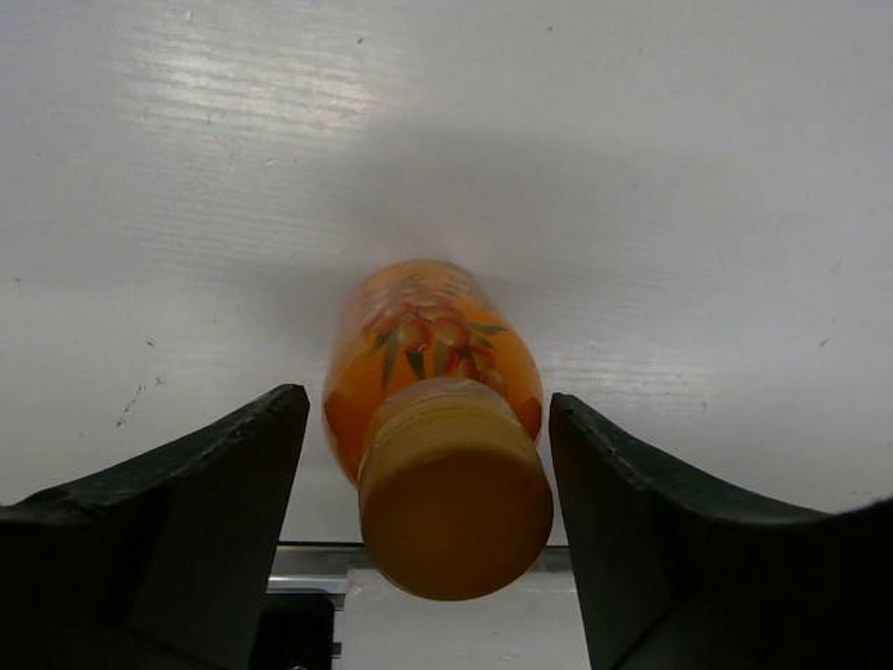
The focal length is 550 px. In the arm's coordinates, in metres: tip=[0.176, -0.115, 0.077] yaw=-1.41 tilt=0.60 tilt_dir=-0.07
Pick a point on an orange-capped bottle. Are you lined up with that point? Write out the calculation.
Orange-capped bottle: pixel (433, 397)
Going straight down, the gripper lands at: (424, 401)
Gap right in the picture ≈ -0.001 m
Gap up in the picture ≈ 0.012 m
Picture right, in the arm's axes = (cos(yaw), sin(yaw)) = (cos(-1.41), sin(-1.41)) = (0.160, -0.987)
Picture up, in the arm's axes = (-sin(yaw), cos(yaw)) = (0.987, 0.160)
Move = gap right · picture right + gap up · picture up = -0.001 · (0.160, -0.987) + 0.012 · (0.987, 0.160) = (0.012, 0.003) m
Goal = tip + move = (0.176, -0.115) + (0.012, 0.003) = (0.188, -0.112) m
Distance to move = √(0.012² + 0.003²) = 0.012 m
Lined up (within 0.02 m)? 0.012 < 0.02, so yes
